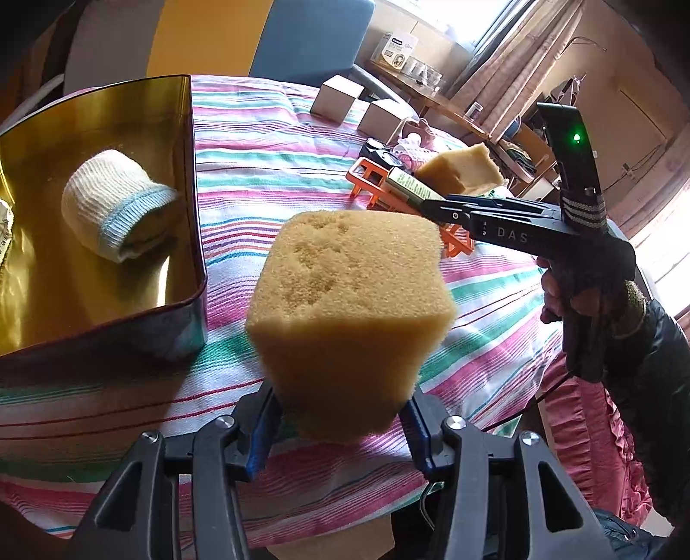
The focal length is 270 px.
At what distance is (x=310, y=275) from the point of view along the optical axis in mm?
68

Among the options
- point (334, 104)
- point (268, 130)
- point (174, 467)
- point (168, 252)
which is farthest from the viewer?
point (334, 104)

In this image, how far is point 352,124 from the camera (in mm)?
334

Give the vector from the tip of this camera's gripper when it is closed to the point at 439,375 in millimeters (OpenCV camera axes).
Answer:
(67, 15, 31)

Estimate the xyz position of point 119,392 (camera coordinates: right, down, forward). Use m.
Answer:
(-0.103, 0.043, 0.087)

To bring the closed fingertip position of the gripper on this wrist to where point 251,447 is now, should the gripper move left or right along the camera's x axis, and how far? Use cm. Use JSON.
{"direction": "left", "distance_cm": 2.6}

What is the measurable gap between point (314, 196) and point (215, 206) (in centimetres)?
8.3

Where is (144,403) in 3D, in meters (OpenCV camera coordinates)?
(-0.090, 0.047, 0.091)

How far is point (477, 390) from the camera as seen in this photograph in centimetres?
17.4

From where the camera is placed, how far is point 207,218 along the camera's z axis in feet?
0.504

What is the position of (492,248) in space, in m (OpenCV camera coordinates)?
(0.199, -0.068, 0.298)

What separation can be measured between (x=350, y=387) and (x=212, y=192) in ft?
0.557

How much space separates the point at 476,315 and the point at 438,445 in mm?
172

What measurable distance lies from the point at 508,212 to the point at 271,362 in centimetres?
17.3

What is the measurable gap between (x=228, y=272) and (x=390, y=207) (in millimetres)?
155

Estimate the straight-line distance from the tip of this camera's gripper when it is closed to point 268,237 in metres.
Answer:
0.096

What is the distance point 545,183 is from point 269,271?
2.376 meters

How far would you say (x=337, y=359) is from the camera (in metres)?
0.067

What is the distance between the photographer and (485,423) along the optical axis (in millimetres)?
197

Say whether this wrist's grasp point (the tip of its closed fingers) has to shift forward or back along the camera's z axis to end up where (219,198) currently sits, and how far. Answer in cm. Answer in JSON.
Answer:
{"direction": "forward", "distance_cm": 3.6}

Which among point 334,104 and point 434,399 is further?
point 334,104

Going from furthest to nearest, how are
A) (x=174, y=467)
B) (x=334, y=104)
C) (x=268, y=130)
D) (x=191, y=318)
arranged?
(x=334, y=104)
(x=268, y=130)
(x=191, y=318)
(x=174, y=467)

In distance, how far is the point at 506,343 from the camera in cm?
21.1

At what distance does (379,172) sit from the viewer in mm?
233

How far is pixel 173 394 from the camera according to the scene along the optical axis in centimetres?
10.0

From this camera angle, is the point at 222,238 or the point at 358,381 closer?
the point at 358,381

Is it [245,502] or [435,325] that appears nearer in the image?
[435,325]
